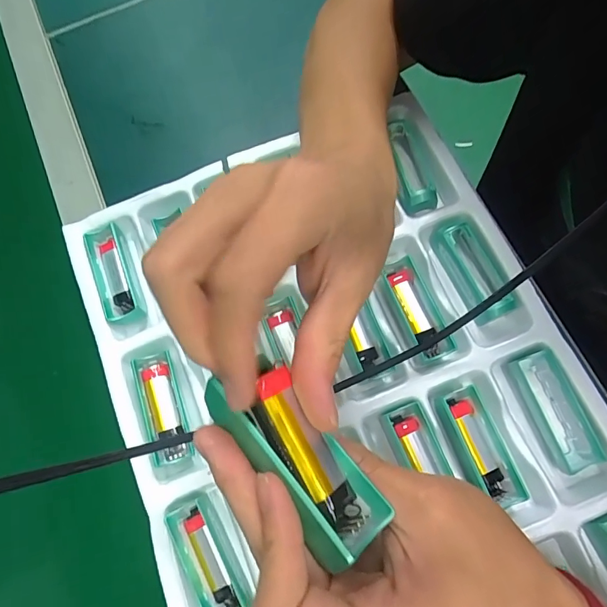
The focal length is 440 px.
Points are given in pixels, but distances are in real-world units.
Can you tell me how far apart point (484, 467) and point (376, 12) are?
0.311 meters

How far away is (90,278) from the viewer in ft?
1.114

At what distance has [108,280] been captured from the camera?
0.346 meters

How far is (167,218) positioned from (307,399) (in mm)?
253

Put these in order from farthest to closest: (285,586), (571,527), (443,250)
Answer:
(443,250) → (571,527) → (285,586)

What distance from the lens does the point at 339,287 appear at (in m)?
0.166

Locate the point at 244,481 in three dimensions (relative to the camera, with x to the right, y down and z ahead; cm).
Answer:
(-2.1, 6.4, 15.7)

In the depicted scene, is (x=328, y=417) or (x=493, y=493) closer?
(x=328, y=417)

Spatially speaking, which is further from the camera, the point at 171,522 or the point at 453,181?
the point at 453,181

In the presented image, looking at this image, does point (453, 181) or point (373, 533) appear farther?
point (453, 181)

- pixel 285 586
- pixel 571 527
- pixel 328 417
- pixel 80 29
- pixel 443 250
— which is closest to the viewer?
pixel 285 586

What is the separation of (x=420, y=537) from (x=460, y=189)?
27.1cm

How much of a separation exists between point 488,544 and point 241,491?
9.1 cm

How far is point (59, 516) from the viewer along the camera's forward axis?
1.927 feet

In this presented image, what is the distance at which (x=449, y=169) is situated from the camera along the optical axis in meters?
0.349

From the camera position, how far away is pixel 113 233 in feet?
1.171

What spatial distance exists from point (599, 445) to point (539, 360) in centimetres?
6.3

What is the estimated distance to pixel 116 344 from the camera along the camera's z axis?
33.2cm

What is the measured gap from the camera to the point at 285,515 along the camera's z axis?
14.2 cm

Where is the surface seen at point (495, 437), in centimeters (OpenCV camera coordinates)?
(13.1, 9.1, 29.7)

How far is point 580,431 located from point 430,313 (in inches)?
4.94

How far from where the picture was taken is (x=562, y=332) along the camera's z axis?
0.306 meters

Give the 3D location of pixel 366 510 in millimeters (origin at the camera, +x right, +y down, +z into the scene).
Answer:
(23, 76, 159)
